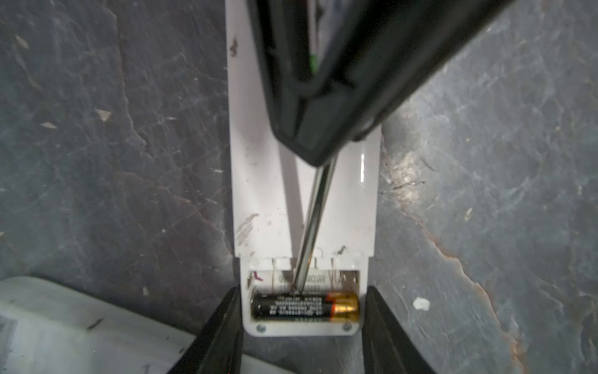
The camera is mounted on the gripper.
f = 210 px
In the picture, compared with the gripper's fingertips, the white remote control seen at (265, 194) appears higher.
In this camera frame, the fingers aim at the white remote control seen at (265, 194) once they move up.
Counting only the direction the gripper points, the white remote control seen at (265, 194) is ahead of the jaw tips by 6 mm.
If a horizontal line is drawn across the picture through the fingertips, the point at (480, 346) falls below it.
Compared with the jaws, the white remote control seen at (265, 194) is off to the left.
